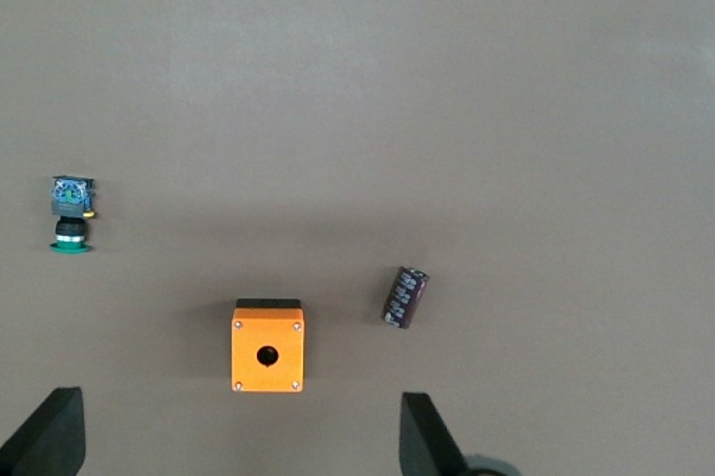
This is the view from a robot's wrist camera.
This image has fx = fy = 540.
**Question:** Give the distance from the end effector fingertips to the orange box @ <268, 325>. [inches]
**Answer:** approx. 15.0 inches

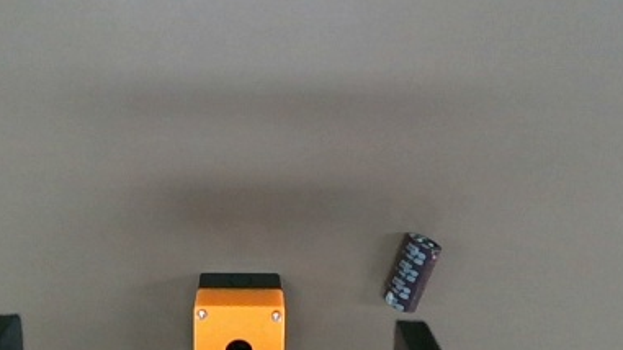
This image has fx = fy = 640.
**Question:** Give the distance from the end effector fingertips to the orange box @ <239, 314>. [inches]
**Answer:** approx. 13.9 inches

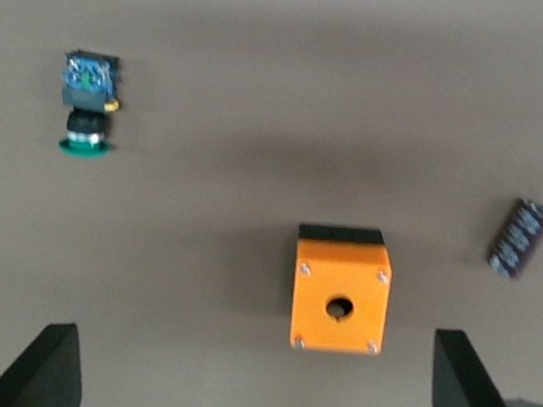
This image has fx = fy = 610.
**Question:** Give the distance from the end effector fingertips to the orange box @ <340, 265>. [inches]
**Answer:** approx. 11.8 inches

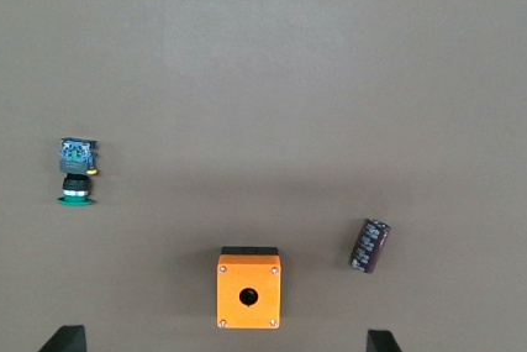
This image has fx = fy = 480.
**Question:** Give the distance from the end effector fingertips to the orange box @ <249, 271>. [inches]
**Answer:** approx. 15.1 inches

